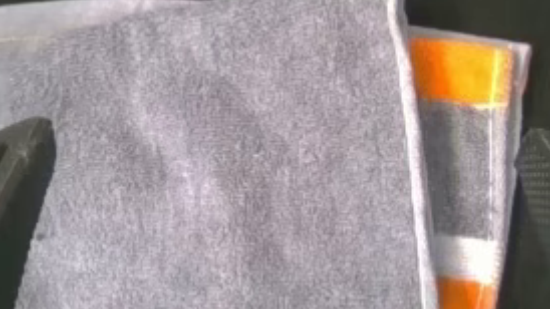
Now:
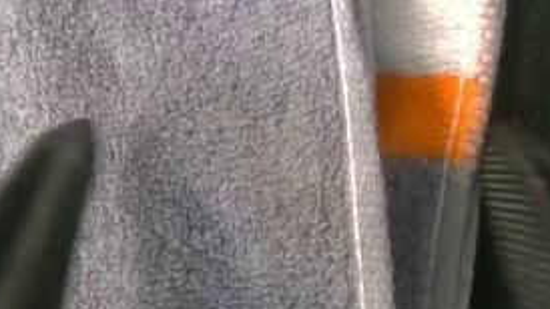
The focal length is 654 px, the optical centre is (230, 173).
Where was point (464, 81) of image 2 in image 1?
[483, 286]
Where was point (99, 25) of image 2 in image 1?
[277, 231]
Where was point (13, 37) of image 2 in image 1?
[224, 231]
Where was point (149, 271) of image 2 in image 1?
out of view
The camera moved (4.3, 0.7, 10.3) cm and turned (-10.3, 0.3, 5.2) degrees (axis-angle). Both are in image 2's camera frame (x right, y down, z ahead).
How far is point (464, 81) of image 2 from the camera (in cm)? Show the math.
Same point in image 1: (483, 286)
Lens distortion: small
Without the rotation = (483, 286) rotated by (10.3, -0.3, -5.2) degrees = (480, 145)
Shift in y = 145 − 81 = 64 px
Pixels from centre = 145 − 173 = -28 px
Depth = (focal length × move down − pixels from centre × move ahead) / shift = (654 × 0.7 − (-28) × 10.3) / 64 = (457.8 − (-288.4)) / 64 = 746.2 / 64 = 11.7 cm
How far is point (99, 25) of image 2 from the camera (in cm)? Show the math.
Same point in image 1: (277, 231)
Lens distortion: small
Without the rotation = (277, 231) rotated by (10.3, -0.3, -5.2) degrees = (273, 109)
Shift in x = 273 − 99 = 174 px
Pixels from centre = 273 − 230 = 43 px
Depth = (focal length × move right − pixels from centre × move ahead) / shift = (654 × 4.3 − 43 × 10.3) / 174 = (2812.2 − 442.9) / 174 = 2369.3 / 174 = 13.6 cm
